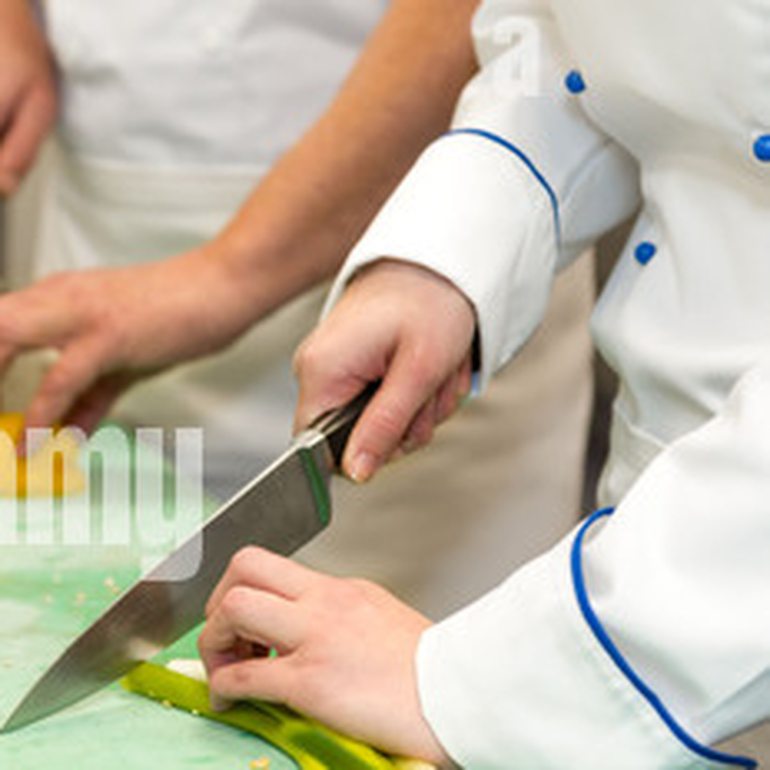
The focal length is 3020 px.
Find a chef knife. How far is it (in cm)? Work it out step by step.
Position in the image: (200, 569)
Edge pixels: (1, 731), (373, 389)
Size in the image = sqrt((373 - 1)^2 + (731 - 389)^2) = 505 px
Actual size: about 23.3 cm
Distance = focal length * actual size / size in the image = 3020 * 23.3 / 505 = 139.3 cm
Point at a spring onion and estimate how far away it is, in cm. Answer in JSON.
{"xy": [313, 768], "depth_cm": 127.9}
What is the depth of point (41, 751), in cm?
130.2
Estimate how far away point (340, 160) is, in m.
1.740
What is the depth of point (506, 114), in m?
1.510
